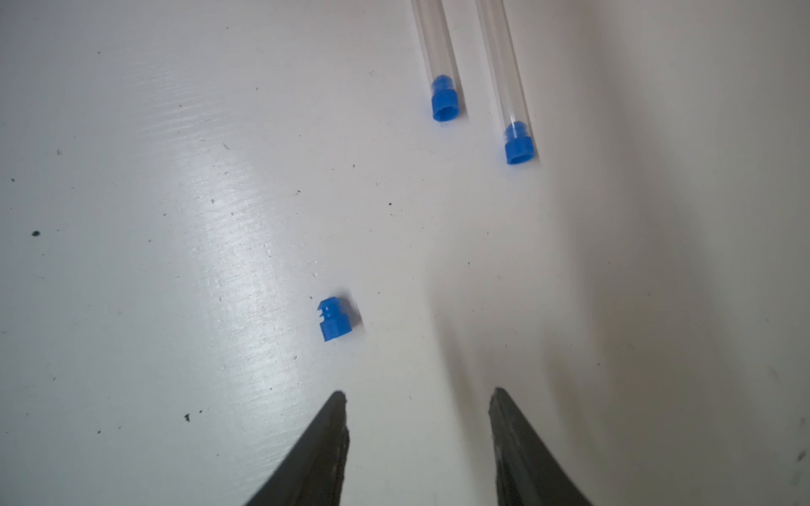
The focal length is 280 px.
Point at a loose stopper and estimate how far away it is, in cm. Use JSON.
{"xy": [336, 318], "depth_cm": 15.9}
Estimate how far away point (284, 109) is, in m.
0.17
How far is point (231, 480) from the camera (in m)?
0.16
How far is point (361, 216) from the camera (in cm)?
17.3
